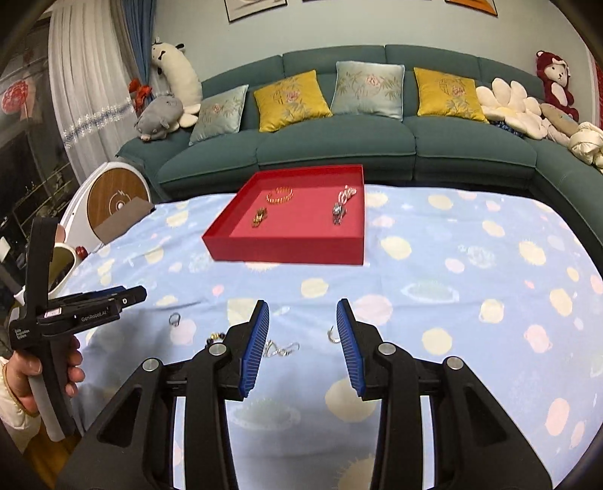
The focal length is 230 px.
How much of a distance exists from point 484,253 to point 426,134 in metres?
0.763

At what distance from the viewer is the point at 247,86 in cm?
126.8

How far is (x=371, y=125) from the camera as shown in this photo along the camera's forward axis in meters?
0.919

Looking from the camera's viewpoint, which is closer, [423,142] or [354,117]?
[423,142]

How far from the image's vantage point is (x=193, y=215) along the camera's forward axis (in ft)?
1.657

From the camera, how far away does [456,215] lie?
340 mm

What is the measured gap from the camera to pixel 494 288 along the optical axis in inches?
8.51

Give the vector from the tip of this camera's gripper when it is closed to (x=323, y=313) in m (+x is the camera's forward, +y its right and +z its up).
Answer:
(0.124, 0.024, -0.041)

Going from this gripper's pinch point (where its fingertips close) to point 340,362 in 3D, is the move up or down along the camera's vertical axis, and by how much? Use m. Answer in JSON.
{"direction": "down", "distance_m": 0.078}

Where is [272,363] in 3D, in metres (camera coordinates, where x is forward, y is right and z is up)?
(0.215, -0.030, -0.122)

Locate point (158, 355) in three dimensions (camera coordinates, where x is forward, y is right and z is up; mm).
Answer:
(232, -184, -143)

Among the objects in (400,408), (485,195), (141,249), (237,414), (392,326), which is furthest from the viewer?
(141,249)

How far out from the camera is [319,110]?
113.3 cm

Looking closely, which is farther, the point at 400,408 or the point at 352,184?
the point at 352,184

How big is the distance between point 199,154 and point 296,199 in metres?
0.932

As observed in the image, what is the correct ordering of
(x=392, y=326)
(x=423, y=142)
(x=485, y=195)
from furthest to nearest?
1. (x=423, y=142)
2. (x=485, y=195)
3. (x=392, y=326)

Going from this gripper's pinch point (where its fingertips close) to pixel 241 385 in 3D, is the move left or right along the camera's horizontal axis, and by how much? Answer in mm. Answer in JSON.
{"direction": "left", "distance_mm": 20}

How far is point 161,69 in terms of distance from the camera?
4.255ft

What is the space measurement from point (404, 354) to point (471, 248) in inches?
11.82

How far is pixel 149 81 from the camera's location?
129.8 cm

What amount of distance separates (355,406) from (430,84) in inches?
57.44

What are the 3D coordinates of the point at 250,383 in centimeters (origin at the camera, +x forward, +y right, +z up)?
(6.8, -1.8, -4.8)

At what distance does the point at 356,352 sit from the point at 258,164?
3.406 ft

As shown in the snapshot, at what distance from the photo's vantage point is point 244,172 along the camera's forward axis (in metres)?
1.040

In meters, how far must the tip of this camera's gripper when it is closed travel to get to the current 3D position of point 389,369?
0.070

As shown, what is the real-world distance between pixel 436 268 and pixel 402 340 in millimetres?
115

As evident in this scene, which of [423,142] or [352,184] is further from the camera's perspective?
[423,142]
